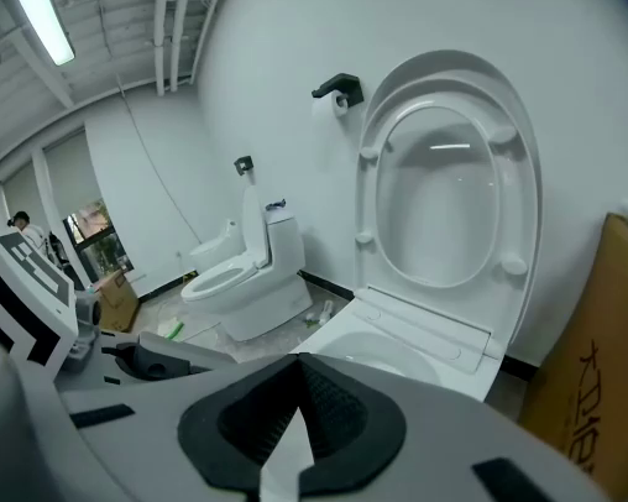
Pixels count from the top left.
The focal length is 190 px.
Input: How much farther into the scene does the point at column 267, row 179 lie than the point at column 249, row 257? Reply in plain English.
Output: The front-to-back separation from the point at column 249, row 257 back to the point at column 267, row 179 is 0.320 metres.
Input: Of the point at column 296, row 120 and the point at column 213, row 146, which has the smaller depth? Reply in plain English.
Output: Of the point at column 296, row 120 and the point at column 213, row 146, nearest the camera position is the point at column 296, row 120.
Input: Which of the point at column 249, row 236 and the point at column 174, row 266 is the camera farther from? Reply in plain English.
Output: Between the point at column 174, row 266 and the point at column 249, row 236, the one that lies farther from the camera is the point at column 174, row 266.
